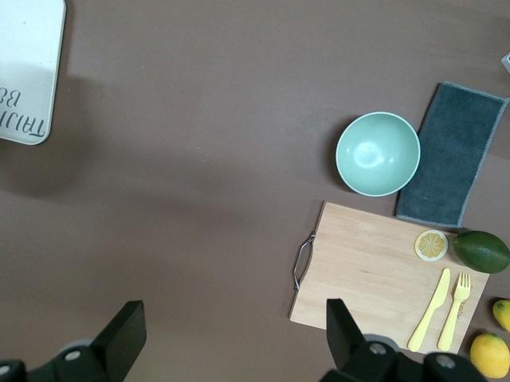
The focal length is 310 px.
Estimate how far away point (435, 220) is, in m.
0.55
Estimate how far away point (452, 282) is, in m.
0.56
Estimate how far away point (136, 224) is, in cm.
56.3
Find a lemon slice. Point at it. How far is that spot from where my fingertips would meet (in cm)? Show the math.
Where the fingertips would meet: at (236, 304), depth: about 16.4 cm
Lemon slice: at (431, 243), depth: about 54.6 cm
Ahead = object depth - fingertip depth = 54.6 - 16.4 = 38.2 cm
Right of the fingertips: about 32.3 cm
Down from the fingertips: about 3.1 cm
Total distance = sqrt(ahead^2 + right^2 + down^2) = sqrt(38.2^2 + 32.3^2 + 3.1^2) = 50.1 cm
